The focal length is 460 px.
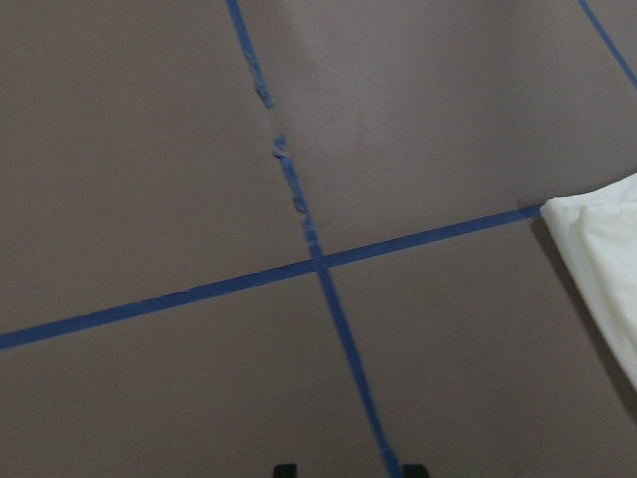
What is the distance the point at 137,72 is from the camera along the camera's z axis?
0.39m

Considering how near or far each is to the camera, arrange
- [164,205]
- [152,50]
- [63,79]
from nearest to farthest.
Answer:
[164,205]
[63,79]
[152,50]

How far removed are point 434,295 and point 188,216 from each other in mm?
197

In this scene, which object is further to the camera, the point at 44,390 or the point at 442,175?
the point at 442,175

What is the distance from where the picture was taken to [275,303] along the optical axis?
335mm

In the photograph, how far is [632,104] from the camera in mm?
479

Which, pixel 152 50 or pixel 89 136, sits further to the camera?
pixel 152 50

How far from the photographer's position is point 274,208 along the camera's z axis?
1.191 ft

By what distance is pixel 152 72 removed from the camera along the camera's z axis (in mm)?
390

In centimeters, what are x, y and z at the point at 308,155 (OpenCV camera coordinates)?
(-0.9, -7.2, 38.7)

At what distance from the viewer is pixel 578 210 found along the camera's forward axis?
41.2 cm

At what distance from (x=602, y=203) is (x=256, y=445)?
1.189 ft

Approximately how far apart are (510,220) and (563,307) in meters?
0.08

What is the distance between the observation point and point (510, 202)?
403 mm

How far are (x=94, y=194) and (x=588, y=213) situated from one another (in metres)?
0.41

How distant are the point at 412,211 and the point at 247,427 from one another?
208mm

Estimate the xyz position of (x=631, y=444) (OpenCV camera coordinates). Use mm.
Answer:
(232, 151, 341)

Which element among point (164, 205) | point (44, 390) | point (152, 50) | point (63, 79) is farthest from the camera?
point (152, 50)

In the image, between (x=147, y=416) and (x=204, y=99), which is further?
(x=204, y=99)

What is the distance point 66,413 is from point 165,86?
0.26 metres

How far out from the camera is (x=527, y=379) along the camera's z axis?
1.137ft

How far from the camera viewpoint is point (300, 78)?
1.362 ft

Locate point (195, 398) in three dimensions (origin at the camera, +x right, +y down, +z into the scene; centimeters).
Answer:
(-8.1, 10.3, 30.3)
